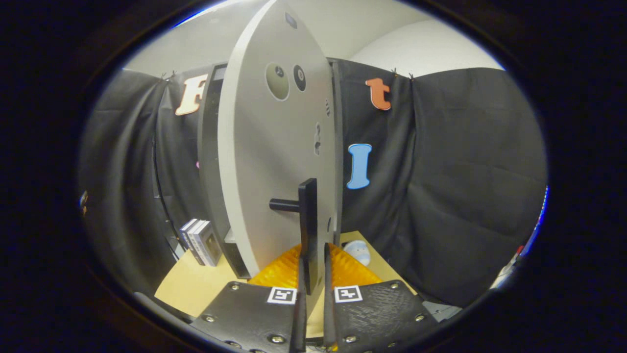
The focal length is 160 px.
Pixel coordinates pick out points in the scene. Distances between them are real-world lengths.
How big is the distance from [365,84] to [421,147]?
1.815ft

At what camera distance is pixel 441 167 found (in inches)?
27.90

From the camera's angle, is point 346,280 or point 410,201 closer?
point 346,280

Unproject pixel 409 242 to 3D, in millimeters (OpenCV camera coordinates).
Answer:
(706, 522, 994)

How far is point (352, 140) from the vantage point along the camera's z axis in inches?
33.38

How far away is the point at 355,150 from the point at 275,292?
87.2 cm

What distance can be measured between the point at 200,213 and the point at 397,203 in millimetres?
1273

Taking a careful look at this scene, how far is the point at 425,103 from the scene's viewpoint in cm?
68.3

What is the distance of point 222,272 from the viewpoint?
56.0 centimetres

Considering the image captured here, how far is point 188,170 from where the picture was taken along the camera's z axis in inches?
26.97

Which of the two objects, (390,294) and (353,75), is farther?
(353,75)

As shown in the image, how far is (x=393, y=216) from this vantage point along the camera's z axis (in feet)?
3.390

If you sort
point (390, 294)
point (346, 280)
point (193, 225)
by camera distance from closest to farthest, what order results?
1. point (390, 294)
2. point (346, 280)
3. point (193, 225)

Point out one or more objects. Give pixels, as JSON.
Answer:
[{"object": "table", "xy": [196, 284]}, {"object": "cabinet door", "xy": [274, 157]}]

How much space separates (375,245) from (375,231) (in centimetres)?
18.0

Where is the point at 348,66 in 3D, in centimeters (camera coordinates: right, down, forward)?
(18.4, -78.6, 69.1)

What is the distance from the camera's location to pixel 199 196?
0.747 m

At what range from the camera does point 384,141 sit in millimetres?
865
